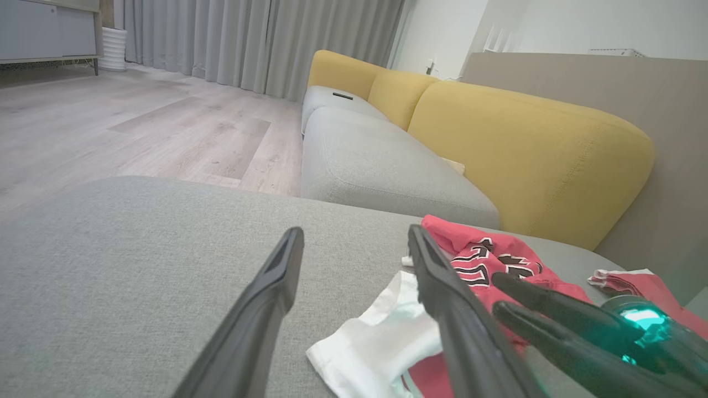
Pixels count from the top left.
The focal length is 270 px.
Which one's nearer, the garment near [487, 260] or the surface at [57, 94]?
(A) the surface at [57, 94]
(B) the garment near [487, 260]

B

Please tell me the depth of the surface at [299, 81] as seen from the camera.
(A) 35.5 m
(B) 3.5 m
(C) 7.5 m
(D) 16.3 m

B

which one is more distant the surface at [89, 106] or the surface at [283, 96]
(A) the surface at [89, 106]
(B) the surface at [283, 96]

B

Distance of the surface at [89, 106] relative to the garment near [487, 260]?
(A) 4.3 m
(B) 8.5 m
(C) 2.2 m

C

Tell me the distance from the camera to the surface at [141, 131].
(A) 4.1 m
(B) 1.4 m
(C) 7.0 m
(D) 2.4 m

B

